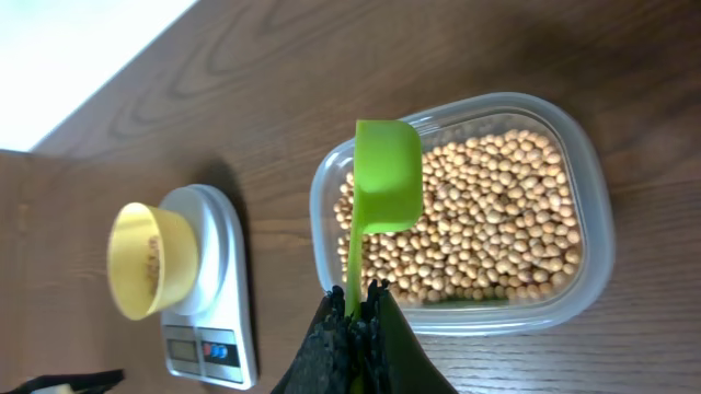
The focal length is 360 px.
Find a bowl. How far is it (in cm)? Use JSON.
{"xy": [164, 241], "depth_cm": 33.3}
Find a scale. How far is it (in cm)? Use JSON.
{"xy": [205, 323], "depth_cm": 38.6}
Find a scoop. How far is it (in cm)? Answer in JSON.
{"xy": [388, 200], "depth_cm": 11.4}
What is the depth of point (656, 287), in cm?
19.0
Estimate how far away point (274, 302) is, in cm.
35.7
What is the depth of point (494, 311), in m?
0.177
